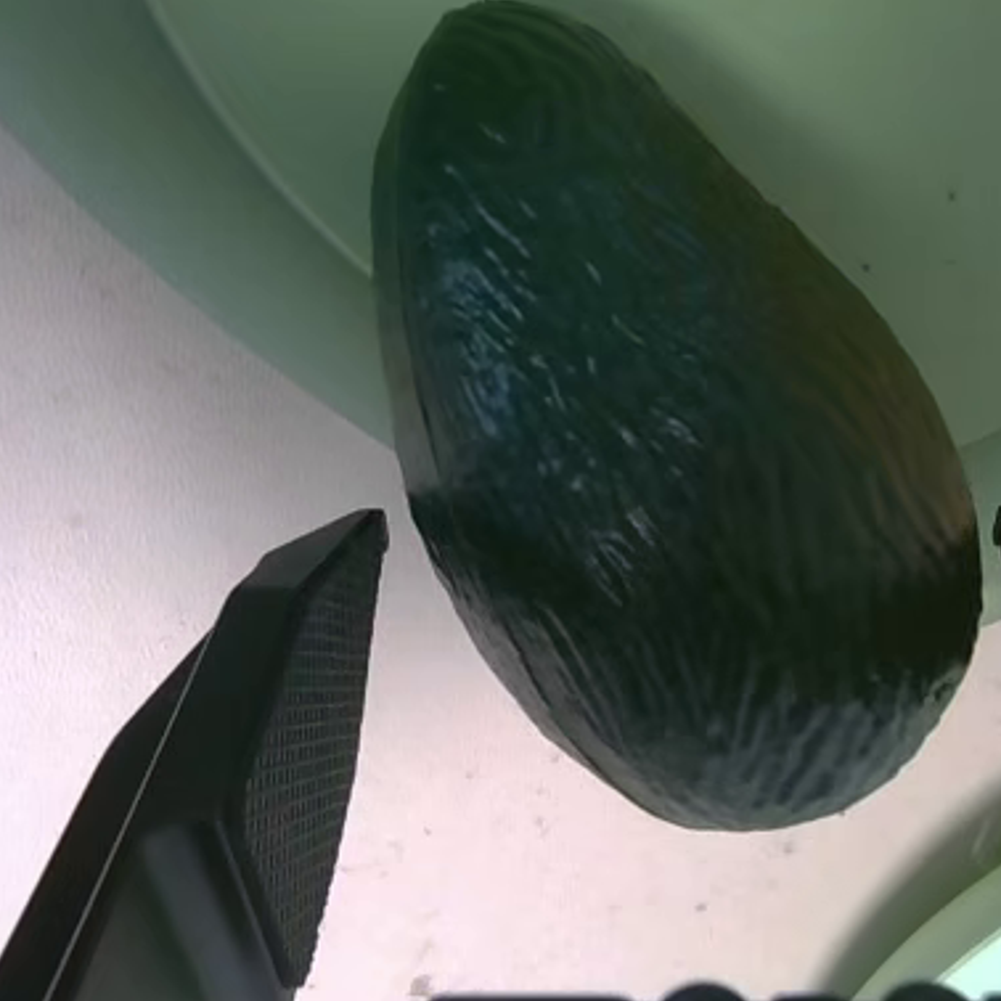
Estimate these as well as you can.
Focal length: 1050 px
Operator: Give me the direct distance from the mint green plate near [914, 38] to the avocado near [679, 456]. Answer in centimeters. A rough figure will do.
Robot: Approximately 8 cm.
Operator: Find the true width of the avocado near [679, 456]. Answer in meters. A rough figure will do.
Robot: 0.06 m
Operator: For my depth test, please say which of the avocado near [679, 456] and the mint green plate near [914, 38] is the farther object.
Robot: The mint green plate.
